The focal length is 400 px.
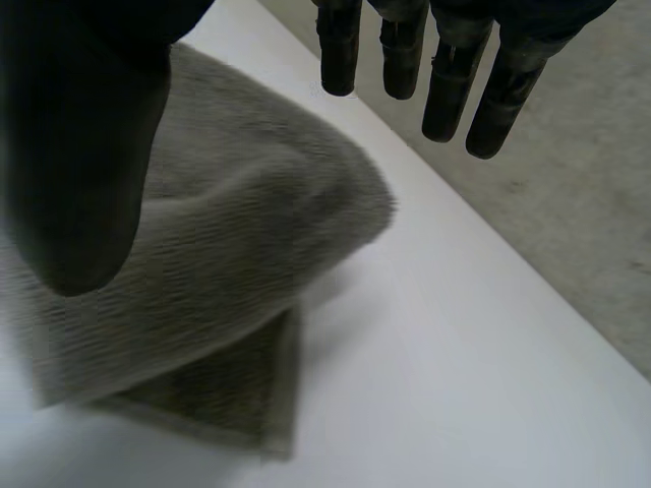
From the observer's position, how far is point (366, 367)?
0.278 metres

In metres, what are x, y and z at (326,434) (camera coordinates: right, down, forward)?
(0.002, 0.110, 0.227)

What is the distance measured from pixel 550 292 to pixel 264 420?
0.561 meters

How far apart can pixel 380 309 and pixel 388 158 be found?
13.71 inches

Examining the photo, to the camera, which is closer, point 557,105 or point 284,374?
point 284,374

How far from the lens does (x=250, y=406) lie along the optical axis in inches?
8.44

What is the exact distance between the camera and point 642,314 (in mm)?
579

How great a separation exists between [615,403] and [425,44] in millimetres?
588

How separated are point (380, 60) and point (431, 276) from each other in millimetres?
472

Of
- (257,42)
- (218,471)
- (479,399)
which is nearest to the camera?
(218,471)

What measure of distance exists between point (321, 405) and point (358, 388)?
0.033 metres

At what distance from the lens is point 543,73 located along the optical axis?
585 millimetres

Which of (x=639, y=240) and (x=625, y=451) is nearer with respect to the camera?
(x=625, y=451)

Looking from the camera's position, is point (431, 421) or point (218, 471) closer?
point (218, 471)

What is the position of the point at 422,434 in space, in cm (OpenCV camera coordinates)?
(6.8, 13.1, 26.8)

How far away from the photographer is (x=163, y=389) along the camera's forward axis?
19.3 centimetres

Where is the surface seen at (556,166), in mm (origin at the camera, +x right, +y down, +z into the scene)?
(355, -113, 601)

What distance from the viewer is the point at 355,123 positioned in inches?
25.48

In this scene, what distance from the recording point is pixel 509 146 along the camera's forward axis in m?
0.632

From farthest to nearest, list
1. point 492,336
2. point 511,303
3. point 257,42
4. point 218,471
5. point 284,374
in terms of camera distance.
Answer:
point 257,42
point 511,303
point 492,336
point 284,374
point 218,471

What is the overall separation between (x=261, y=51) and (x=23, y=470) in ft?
2.070

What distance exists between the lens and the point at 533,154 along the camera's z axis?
0.615m

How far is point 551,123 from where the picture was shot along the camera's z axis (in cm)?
59.3
